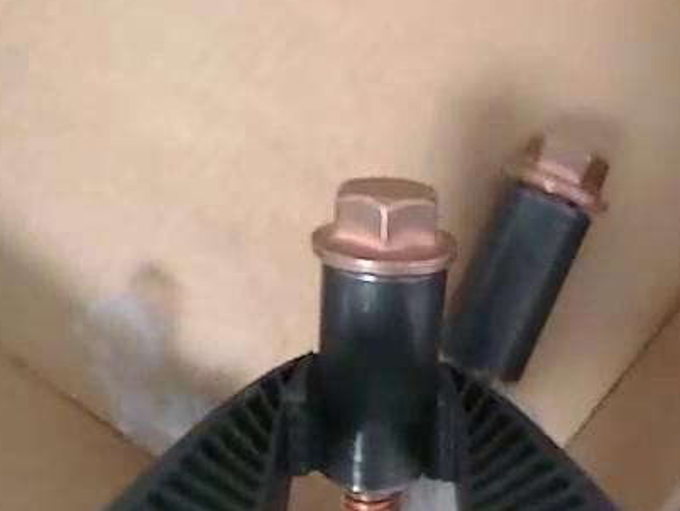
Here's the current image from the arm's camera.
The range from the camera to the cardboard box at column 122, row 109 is 0.182m.
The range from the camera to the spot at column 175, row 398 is 0.185m.
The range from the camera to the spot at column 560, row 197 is 0.158m.
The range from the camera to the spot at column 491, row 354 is 0.164m.
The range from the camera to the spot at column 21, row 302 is 0.187m.
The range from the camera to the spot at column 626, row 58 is 0.168m.
